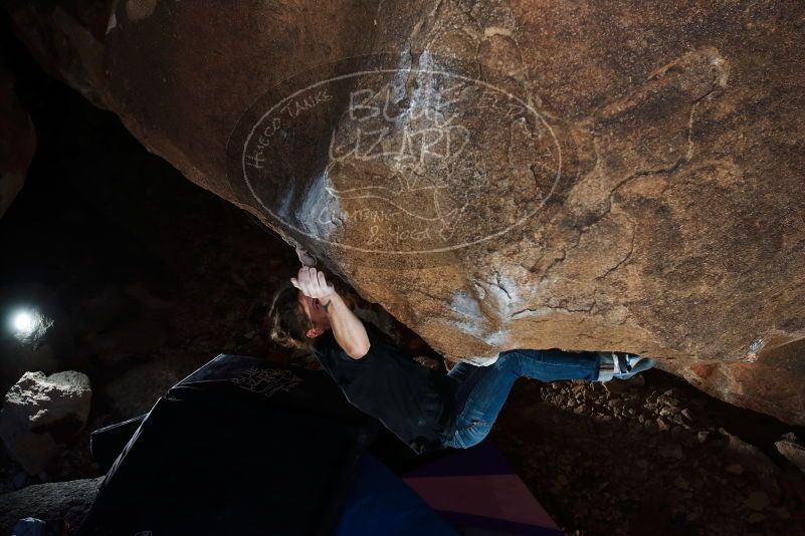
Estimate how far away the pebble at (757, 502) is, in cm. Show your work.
Endpoints: (744, 501), (769, 501)
Real size ≈ 9.6 cm
Size in pixels = 769 − 744 = 25 px
Focal length ≈ 560 px
Depth = focal length × real size ÷ size in pixels = 560 × 9.6 ÷ 25 = 215.0 cm
